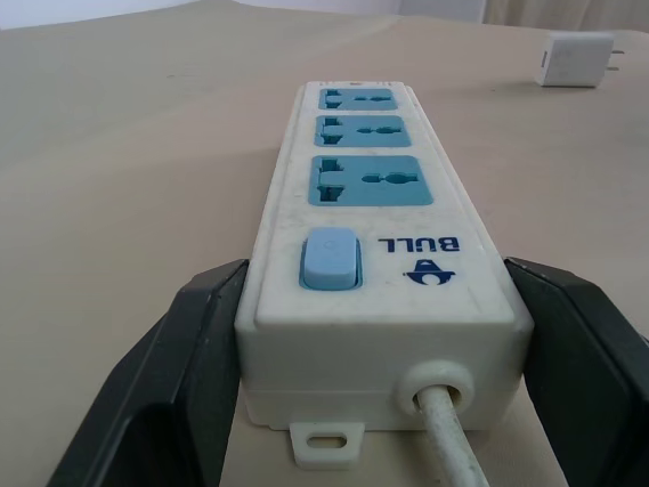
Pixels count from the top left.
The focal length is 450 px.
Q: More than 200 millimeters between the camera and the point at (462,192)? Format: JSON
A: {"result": false}
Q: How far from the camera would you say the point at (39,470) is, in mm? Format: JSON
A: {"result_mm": 99}
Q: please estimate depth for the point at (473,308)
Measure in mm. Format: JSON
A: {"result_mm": 84}
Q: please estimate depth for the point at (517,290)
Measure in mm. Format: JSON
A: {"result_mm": 92}
